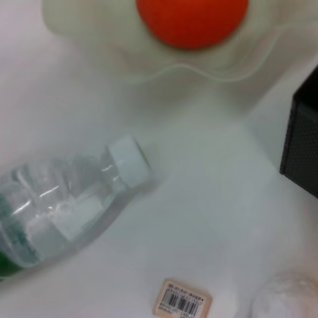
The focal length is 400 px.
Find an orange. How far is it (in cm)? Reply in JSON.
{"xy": [191, 20], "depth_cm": 28.6}
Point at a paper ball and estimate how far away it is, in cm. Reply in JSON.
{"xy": [295, 298], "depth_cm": 24.8}
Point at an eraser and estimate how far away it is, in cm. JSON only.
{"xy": [181, 299], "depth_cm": 24.6}
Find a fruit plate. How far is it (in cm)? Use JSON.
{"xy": [115, 53], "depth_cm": 33.2}
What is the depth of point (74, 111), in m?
0.317
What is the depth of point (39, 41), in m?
0.347
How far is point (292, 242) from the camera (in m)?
0.260
